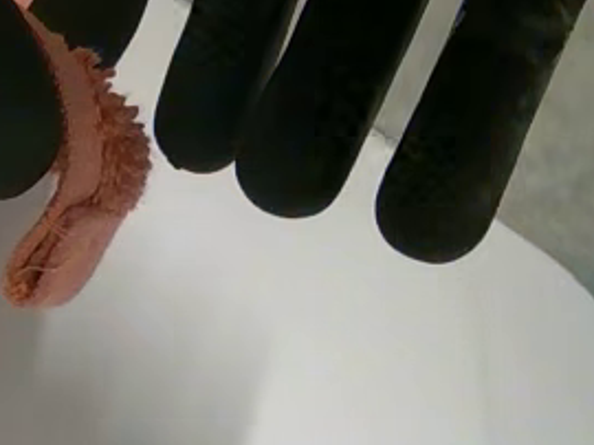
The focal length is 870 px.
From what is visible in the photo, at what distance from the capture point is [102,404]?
22.8 centimetres

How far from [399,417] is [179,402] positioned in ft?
0.341

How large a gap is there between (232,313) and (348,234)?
0.144m

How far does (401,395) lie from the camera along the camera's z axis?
0.340 m

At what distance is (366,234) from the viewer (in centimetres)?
45.5

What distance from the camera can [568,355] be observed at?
0.504 m

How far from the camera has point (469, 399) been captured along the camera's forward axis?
0.375m

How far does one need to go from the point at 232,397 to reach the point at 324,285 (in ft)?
0.385

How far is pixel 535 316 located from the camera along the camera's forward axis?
52.6 cm

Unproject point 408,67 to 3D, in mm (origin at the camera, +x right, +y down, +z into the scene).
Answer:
(75, -107, 621)

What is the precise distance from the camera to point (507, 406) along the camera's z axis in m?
0.396

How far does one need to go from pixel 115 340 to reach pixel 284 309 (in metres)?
0.099

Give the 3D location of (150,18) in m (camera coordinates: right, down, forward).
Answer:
(-0.094, -0.131, 0.552)

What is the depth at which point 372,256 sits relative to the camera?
0.438 meters

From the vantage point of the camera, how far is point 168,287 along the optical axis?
0.969 ft

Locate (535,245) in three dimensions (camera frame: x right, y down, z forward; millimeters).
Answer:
(169, 17, 656)
